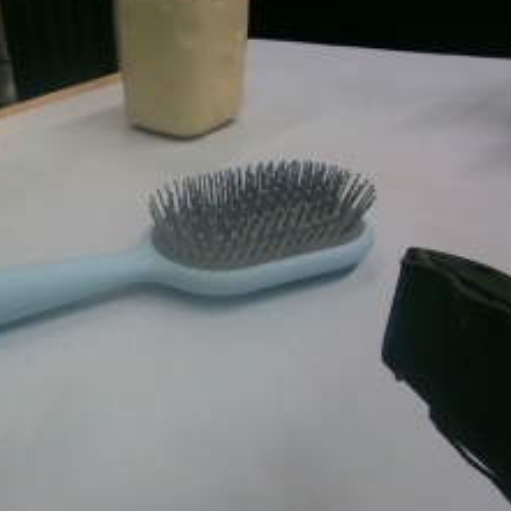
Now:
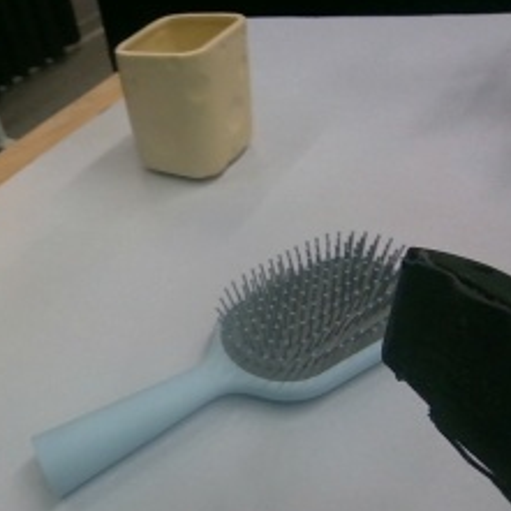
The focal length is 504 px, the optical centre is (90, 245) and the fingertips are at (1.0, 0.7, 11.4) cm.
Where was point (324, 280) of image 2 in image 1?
[275, 188]
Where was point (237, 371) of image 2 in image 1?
[157, 257]
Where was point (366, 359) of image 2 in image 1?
[304, 267]
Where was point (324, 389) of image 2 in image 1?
[249, 289]
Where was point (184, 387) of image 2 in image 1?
[97, 265]
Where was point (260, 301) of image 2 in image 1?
[198, 198]
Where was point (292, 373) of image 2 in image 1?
[214, 263]
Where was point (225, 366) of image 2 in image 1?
[146, 253]
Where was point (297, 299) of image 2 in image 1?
[240, 199]
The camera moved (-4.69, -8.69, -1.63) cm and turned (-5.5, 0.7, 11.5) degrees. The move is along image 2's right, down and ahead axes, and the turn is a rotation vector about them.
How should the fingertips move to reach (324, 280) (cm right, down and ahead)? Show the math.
In image 1: (275, 188)
Lens distortion: small
Without the rotation = (275, 188) rotated by (5.5, -0.7, -11.5) degrees = (251, 103)
Shift in y = 103 - 280 = -177 px
Pixels from centre = 103 - 245 = -142 px
Depth = (focal length * move down - pixels from centre * move ahead) / shift = (504 * (-8.69) - (-142) * (-1.63)) / (-177) = (-4379.76 - 231.46) / (-177) = -4611.22 / (-177) = 26.1 cm
Right of the camera = (x - centre x) * depth / focal length = (324 - 90) * 26.1 / 504 = 12.1 cm
Down from the camera = (y - centre y) * depth / focal length = (280 - 245) * 26.1 / 504 = 1.8 cm
From the fingertips = (right, down, depth) - fingertips = (12.1, 1.8, 26.1) - (1.0, 0.7, 11.4) = (11.1, 1.1, 14.7) cm
If I closed now, would that point be between the fingertips? no
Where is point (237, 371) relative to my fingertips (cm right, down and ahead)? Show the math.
In image 1: (157, 257)
Lens distortion: small
Without the rotation = (157, 257) rotated by (5.5, -0.7, -11.5) degrees = (147, 196)
Shift in y = 196 - 371 = -175 px
Pixels from centre = 196 - 245 = -49 px
Depth = (focal length * move down - pixels from centre * move ahead) / shift = (504 * (-8.69) - (-49) * (-1.63)) / (-175) = (-4379.76 - 79.87) / (-175) = -4459.63 / (-175) = 25.5 cm
Right of the camera = (x - centre x) * depth / focal length = (237 - 90) * 25.5 / 504 = 7.4 cm
Down from the camera = (y - centre y) * depth / focal length = (371 - 245) * 25.5 / 504 = 6.4 cm
From the fingertips = (right, down, depth) - fingertips = (7.4, 6.4, 25.5) - (1.0, 0.7, 11.4) = (6.4, 5.7, 14.1) cm
If I closed now, would that point be between the fingertips? no
